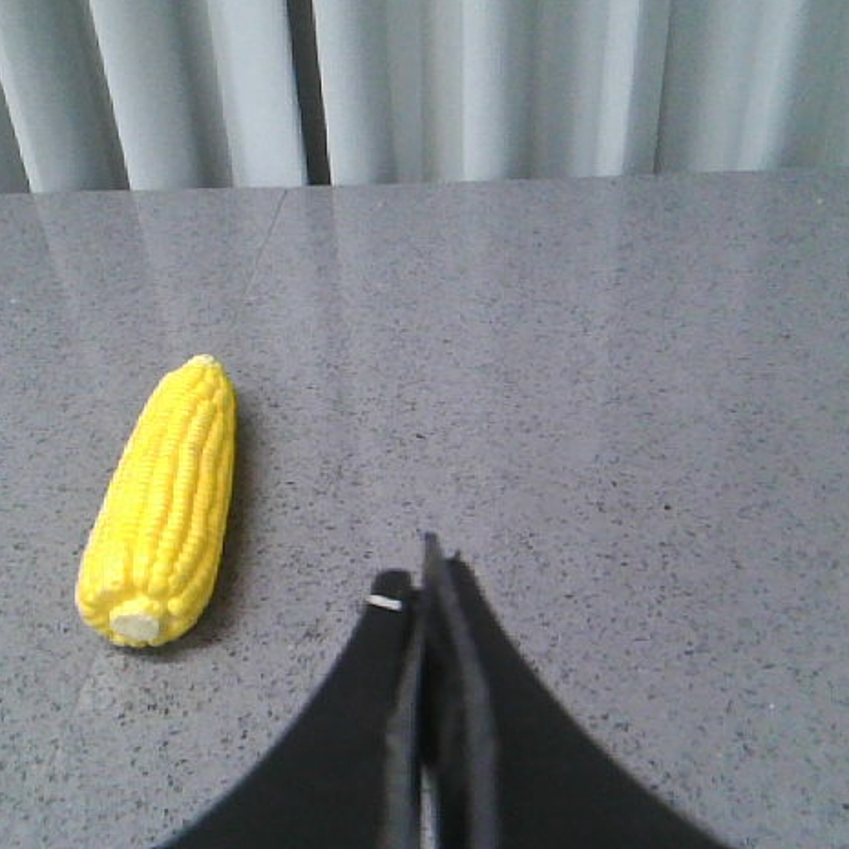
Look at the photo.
Operator: What lateral offset do the fingertips have to make up to be aligned with the corn at (165, 504)? No need to be exact. Tell me briefly.
Robot: For the corn at (165, 504): 101 mm left.
Operator: Along the line the hand is pointing, how far ahead of the fingertips does the corn at (165, 504) lie? No need to be exact. Tell me briefly.
Robot: 216 mm along the approach axis.
